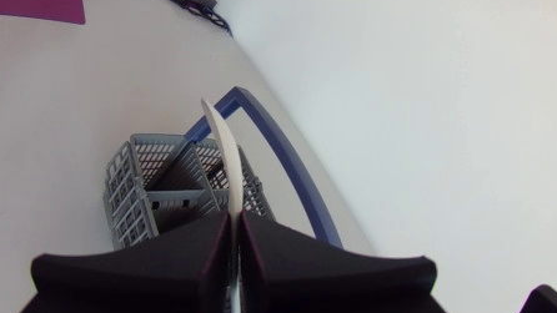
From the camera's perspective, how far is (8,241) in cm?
17.7

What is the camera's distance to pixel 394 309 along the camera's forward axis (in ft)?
0.138

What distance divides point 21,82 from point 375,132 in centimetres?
76.3

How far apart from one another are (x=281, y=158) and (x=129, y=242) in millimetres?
160

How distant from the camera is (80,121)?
0.328 m

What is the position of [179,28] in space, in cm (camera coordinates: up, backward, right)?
(36.8, -71.5, -27.5)

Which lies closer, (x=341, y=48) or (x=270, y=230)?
(x=270, y=230)

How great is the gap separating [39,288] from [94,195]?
12.33 inches

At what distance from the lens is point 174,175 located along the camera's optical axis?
30.4 cm

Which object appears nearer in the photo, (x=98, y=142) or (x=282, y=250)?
(x=282, y=250)

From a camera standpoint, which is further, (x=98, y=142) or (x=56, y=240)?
(x=98, y=142)

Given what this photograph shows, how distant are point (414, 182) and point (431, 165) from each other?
63 mm

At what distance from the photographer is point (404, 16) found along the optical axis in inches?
25.09

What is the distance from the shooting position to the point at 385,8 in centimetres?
66.1

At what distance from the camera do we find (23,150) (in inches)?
9.36

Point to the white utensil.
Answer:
[232, 168]

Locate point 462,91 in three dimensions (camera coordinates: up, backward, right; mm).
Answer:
(149, -579, 459)

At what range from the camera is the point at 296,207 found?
0.582 metres
